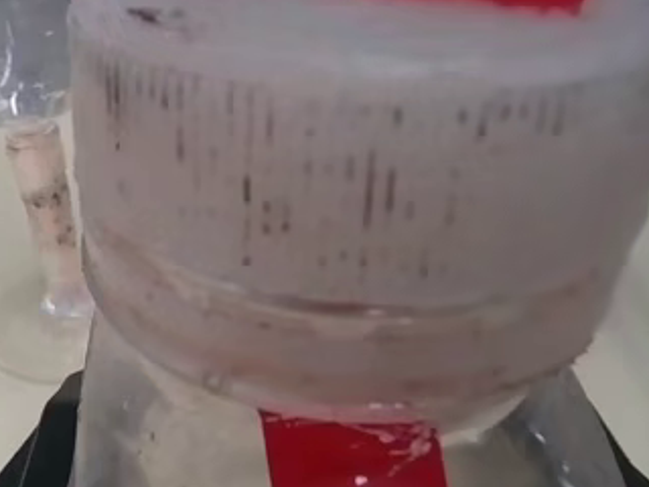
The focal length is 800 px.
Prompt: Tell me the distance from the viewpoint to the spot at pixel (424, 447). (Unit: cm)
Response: The camera is separated from the spot at pixel (424, 447) by 6.1 centimetres.

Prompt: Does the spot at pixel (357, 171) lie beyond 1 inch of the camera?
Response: yes

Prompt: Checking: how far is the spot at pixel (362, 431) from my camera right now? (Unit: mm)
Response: Measured from the camera, the spot at pixel (362, 431) is 60 millimetres away.

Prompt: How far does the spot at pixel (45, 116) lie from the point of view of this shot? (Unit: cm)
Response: The distance from the camera to the spot at pixel (45, 116) is 23.0 centimetres.

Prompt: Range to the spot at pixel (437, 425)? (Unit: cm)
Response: From the viewpoint of this photo, the spot at pixel (437, 425) is 6.2 centimetres away.

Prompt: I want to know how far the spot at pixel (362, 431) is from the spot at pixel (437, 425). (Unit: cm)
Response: The distance from the spot at pixel (362, 431) to the spot at pixel (437, 425) is 0.6 centimetres.

